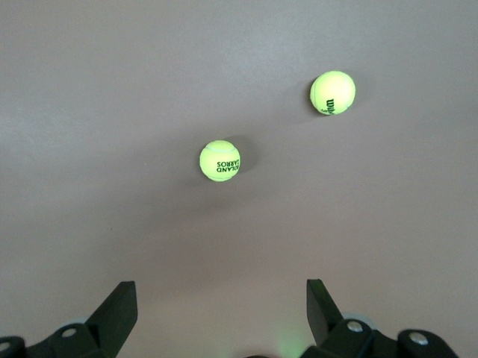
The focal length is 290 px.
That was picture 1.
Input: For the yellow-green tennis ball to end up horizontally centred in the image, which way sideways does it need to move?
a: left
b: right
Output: a: left
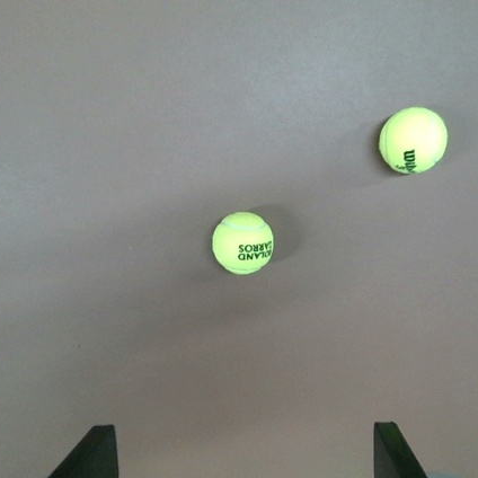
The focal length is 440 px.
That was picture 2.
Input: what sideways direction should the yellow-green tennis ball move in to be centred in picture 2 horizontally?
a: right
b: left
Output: b: left
